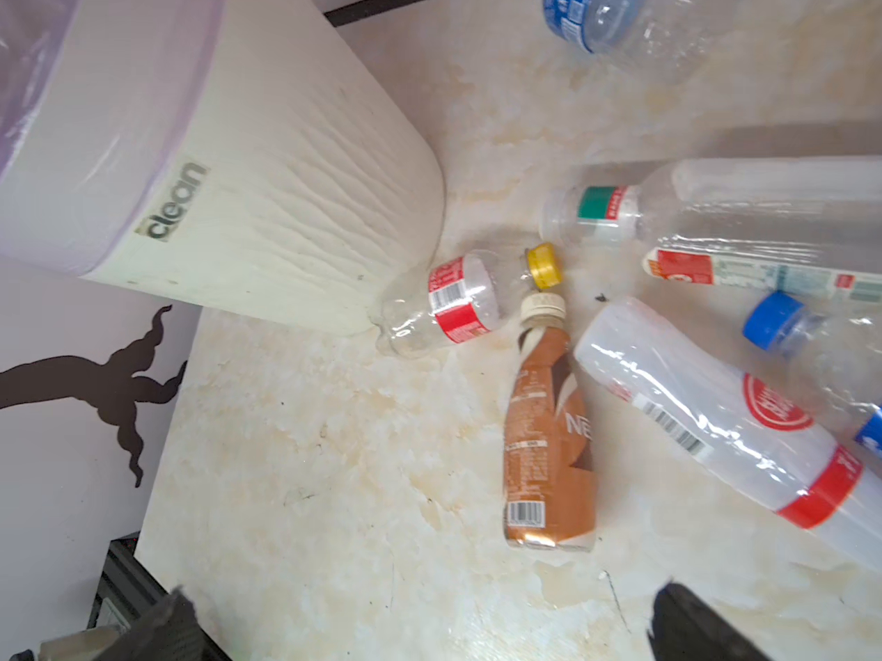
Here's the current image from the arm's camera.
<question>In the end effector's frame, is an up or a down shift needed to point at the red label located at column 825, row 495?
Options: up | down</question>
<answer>down</answer>
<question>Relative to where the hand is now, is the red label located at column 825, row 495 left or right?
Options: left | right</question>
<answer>right</answer>
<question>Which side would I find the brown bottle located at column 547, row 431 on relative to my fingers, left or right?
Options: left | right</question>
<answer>right</answer>
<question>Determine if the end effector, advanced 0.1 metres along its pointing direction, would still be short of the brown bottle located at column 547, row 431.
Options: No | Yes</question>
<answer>Yes</answer>
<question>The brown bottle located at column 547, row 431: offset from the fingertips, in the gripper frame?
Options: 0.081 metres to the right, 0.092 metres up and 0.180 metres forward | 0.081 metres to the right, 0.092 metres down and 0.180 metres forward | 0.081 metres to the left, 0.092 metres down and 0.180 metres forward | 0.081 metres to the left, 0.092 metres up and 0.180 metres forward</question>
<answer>0.081 metres to the right, 0.092 metres down and 0.180 metres forward</answer>
